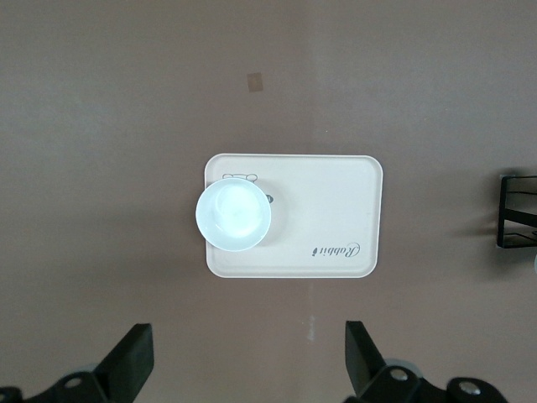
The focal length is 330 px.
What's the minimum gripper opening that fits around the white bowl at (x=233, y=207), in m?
About 0.120 metres.
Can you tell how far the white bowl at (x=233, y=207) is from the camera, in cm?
About 54.9 centimetres.
